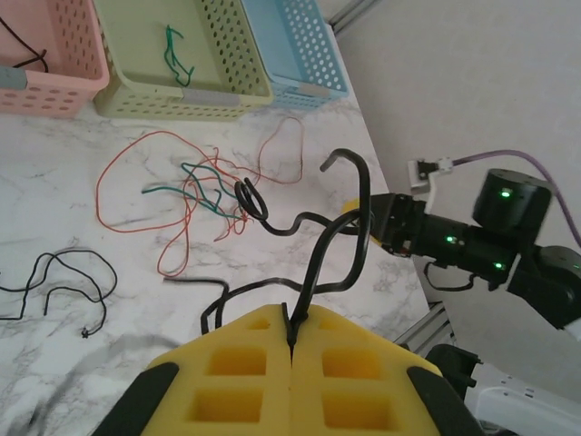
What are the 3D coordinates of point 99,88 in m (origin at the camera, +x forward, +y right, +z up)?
(0.313, -0.169, 0.115)

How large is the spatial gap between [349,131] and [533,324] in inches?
21.26

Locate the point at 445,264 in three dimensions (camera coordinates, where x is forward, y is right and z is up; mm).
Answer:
(401, 178, -54)

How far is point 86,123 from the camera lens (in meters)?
0.377

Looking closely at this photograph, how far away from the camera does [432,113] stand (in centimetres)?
77.9

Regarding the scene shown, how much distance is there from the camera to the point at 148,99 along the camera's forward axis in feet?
1.231

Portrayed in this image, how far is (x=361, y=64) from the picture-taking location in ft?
2.886

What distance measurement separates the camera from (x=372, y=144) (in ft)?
2.906

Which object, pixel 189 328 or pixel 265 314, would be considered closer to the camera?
pixel 265 314

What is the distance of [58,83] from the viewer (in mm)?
289

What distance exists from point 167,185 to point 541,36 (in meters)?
0.696

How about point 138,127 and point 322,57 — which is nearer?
point 138,127

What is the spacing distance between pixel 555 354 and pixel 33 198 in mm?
882

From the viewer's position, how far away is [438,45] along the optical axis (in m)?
0.751

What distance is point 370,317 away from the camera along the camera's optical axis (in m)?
0.617

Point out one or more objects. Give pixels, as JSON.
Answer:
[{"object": "black cable", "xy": [308, 282]}]

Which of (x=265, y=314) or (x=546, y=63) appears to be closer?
(x=265, y=314)

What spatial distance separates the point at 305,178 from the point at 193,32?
0.921 ft
